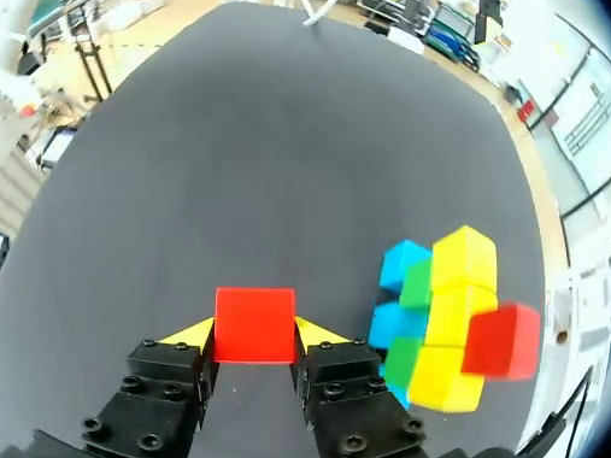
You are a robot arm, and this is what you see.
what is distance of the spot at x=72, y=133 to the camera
About 58.8 centimeters.
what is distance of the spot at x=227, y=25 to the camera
About 30.7 centimeters.
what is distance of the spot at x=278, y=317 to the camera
About 9.7 centimeters.
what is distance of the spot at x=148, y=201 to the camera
About 17.0 centimeters.
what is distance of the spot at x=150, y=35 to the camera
About 153.0 centimeters.
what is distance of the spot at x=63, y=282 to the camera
About 12.7 centimeters.
